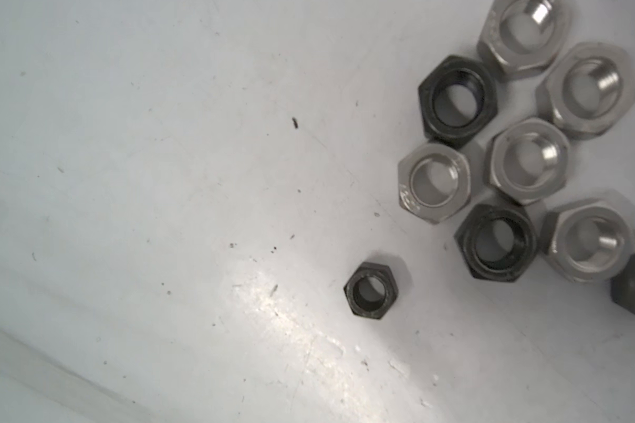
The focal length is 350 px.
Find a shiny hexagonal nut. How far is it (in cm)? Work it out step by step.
Location: (531, 14)
Edge pixels: (488, 13), (563, 44)
Span in the image = sqrt((563 - 488)^2 + (44 - 13)^2) = 81 px
Physical span: about 2.5 cm
Depth = focal length * physical span / span in the image = 350 * 2.5 / 81 = 10.8 cm
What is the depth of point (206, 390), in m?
0.153
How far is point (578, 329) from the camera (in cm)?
12.5
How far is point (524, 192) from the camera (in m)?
0.114
